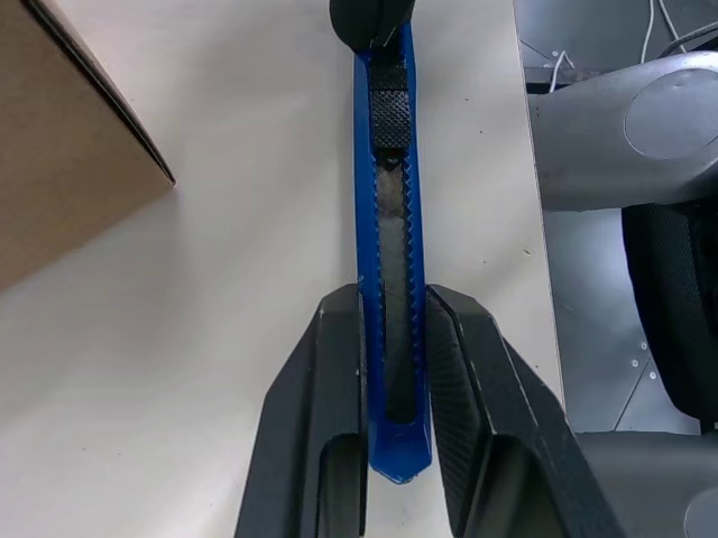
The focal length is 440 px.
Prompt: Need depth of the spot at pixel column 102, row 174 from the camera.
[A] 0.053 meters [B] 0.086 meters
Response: B

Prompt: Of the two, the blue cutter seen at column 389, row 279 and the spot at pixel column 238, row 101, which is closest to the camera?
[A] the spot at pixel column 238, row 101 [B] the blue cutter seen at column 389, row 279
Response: B

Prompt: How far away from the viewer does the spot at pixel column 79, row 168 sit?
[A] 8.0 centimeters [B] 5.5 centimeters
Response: A

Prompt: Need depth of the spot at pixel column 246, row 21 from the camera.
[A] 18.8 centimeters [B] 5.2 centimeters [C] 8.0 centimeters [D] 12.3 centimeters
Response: D

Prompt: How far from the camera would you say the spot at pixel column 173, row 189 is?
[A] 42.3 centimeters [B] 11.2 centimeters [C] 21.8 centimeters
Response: B

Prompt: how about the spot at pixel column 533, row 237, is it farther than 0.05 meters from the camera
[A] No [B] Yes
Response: B

